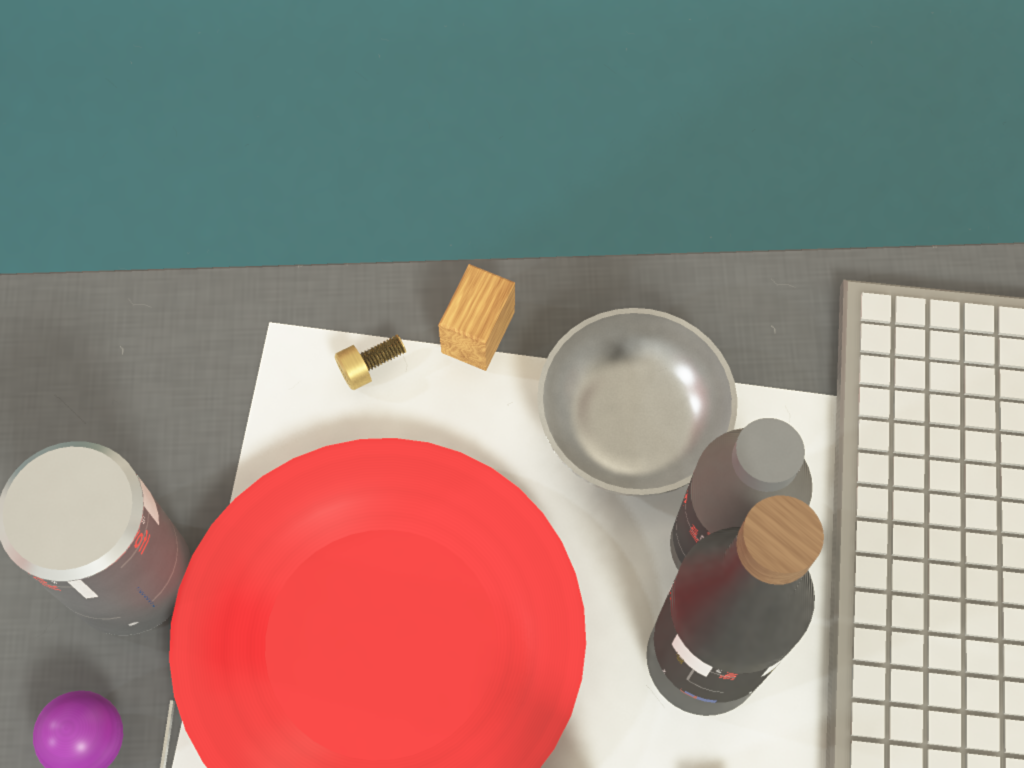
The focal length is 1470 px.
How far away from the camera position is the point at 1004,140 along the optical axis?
1.711m

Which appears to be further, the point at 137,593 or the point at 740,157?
the point at 740,157

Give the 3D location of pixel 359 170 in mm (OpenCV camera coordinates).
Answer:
(-175, -245, 1691)

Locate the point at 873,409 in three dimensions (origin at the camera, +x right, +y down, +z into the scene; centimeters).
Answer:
(19.5, 1.4, 79.6)

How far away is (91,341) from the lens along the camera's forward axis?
0.826m

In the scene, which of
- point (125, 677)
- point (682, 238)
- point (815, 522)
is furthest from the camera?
point (682, 238)

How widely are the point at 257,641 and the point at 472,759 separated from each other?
127 mm

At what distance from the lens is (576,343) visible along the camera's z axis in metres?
0.801

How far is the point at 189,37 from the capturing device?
175.7 cm

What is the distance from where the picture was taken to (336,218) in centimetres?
166.8

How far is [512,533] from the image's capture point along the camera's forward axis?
2.526ft

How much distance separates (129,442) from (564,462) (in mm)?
240

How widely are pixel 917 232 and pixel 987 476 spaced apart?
3.065 ft

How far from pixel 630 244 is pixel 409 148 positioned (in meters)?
0.281

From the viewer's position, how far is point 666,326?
802 millimetres

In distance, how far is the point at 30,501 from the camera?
26.16 inches

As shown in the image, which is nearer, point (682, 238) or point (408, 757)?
point (408, 757)
